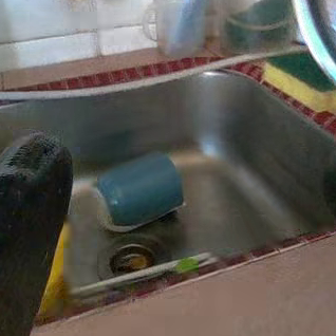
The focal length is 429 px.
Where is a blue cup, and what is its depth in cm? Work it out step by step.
Position in the image: (138, 188)
Endpoints: (106, 205), (180, 174)
Size in pixels = √((180 − 106)² + (205 − 174)²) = 80 px
True size ≈ 9.2 cm
Distance = focal length × true size ÷ size in pixels = 429 × 9.2 ÷ 80 = 49.3 cm
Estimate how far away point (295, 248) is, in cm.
26.7
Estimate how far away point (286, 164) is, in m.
0.49
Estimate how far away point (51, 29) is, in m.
0.56
